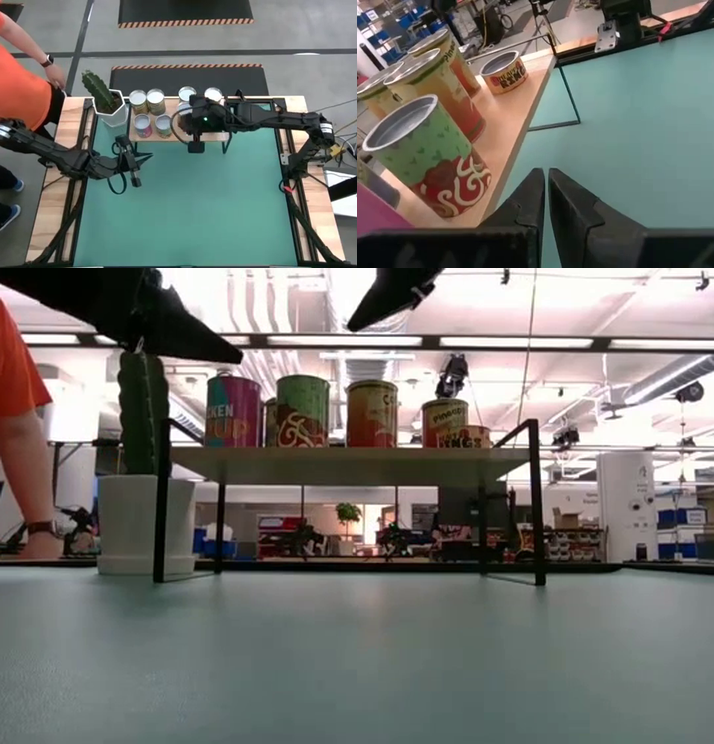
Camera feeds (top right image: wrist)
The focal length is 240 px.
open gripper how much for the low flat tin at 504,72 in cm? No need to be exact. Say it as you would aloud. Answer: Six centimetres.
